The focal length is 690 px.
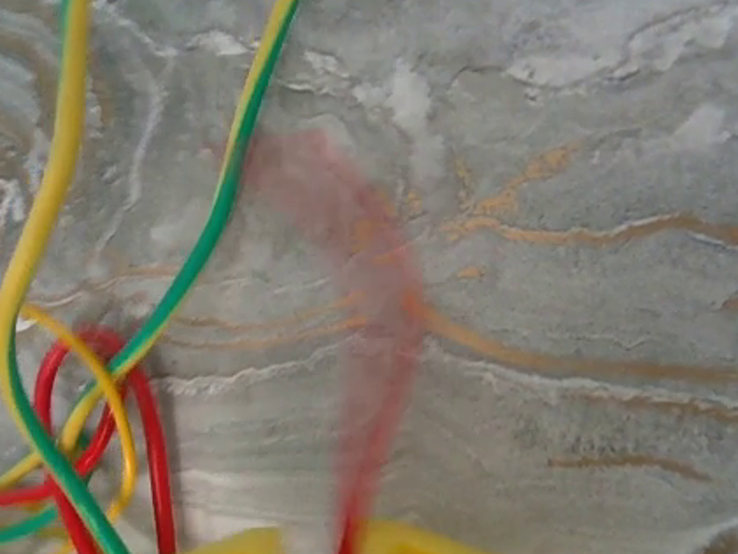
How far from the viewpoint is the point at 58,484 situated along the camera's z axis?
0.369ft

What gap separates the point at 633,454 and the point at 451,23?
60mm

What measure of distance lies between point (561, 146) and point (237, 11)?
52mm

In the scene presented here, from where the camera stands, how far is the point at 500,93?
9.0 centimetres

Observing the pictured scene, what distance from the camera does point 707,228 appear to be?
0.083 metres

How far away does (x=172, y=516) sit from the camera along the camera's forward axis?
11.3 centimetres

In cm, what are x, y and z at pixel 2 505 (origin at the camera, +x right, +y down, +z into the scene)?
(-7.1, 4.5, 12.6)

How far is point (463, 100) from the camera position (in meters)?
0.092

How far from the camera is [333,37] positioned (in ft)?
0.322

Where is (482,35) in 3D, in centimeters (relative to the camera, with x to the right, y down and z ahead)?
(1.5, -3.1, 9.1)

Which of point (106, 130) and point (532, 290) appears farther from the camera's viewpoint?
point (106, 130)

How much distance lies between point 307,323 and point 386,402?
1.7cm

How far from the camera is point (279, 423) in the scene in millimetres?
105

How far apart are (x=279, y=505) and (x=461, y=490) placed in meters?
0.030

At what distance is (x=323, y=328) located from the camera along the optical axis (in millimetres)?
102

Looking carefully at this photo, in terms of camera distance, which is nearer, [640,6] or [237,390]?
[640,6]

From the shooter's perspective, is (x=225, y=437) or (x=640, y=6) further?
(x=225, y=437)

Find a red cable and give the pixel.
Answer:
(367, 402)
